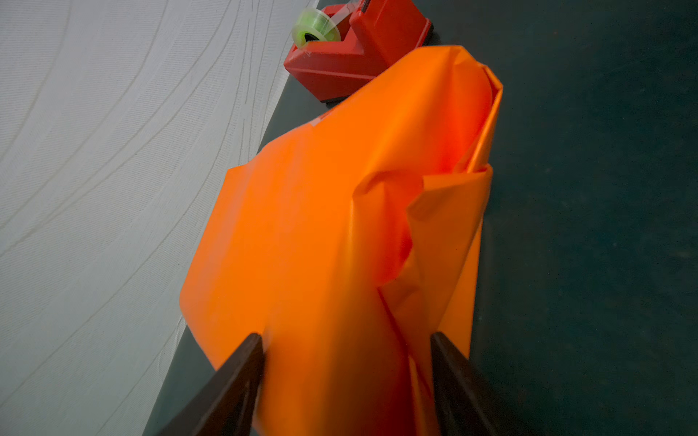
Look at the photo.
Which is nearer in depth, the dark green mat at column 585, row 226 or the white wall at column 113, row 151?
dark green mat
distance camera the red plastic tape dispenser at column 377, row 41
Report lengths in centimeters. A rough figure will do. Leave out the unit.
19
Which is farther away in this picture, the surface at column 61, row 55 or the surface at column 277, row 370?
surface at column 61, row 55
